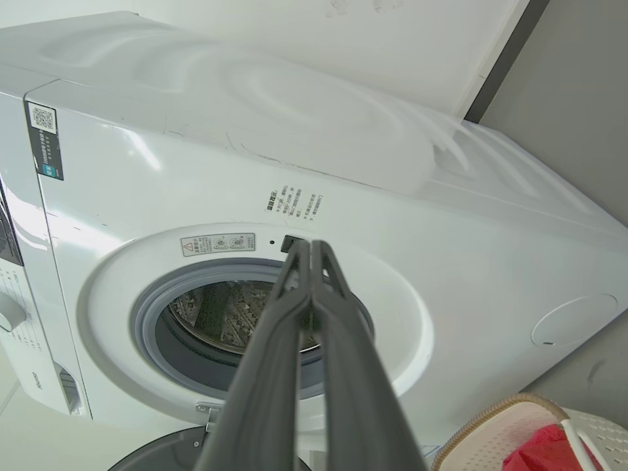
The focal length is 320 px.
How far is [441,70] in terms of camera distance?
2.603 feet

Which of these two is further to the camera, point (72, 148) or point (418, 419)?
point (418, 419)

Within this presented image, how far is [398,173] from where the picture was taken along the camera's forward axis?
1.123ft

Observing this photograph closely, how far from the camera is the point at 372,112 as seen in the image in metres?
0.534

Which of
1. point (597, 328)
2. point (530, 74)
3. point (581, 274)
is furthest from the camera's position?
point (530, 74)

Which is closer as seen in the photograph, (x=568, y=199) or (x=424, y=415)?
(x=568, y=199)

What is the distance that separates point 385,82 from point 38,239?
782mm

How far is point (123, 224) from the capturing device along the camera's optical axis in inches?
12.21

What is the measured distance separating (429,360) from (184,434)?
16.91 inches

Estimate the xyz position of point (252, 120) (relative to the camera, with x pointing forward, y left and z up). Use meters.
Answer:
(0.336, 0.064, 0.121)

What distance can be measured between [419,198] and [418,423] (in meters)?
0.504

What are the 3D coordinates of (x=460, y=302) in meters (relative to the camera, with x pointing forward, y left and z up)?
(0.395, -0.179, -0.081)

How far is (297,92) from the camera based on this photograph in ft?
1.596

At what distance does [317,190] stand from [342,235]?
58mm

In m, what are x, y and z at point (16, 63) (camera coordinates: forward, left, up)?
(0.270, 0.269, 0.155)

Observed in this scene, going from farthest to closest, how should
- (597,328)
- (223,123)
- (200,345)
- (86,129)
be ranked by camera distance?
1. (200,345)
2. (597,328)
3. (223,123)
4. (86,129)

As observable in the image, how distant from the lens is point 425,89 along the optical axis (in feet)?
2.701

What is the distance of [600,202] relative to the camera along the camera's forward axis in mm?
518

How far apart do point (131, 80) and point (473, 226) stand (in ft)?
1.246

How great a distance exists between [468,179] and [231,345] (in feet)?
1.686

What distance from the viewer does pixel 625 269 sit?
14.95 inches

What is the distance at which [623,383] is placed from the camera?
1.402 feet
